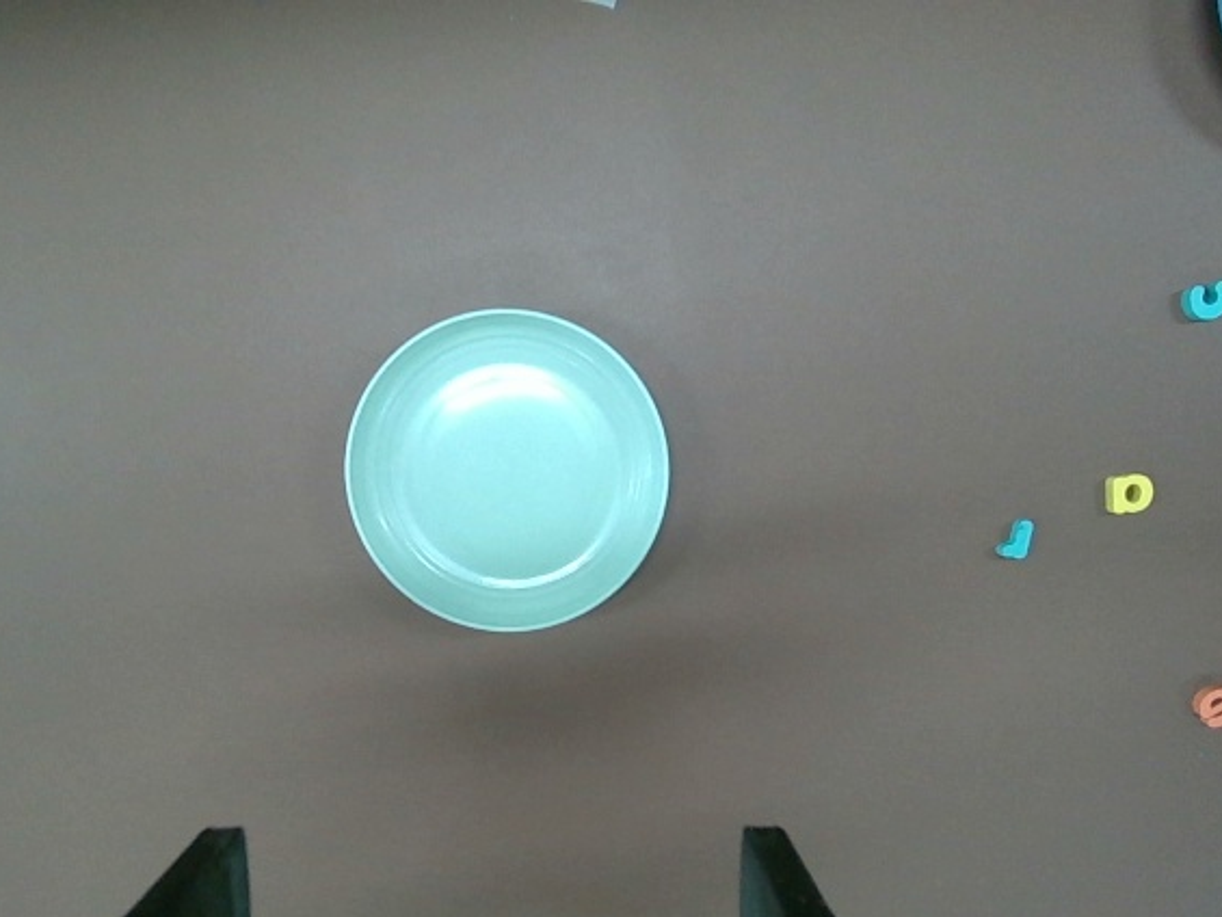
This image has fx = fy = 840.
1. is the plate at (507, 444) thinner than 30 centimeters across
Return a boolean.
True
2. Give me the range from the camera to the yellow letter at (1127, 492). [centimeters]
I'd estimate 53 centimeters.
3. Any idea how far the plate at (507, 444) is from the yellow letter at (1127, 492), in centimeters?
About 40 centimeters.
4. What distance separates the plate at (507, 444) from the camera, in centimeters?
Roughly 52 centimeters.
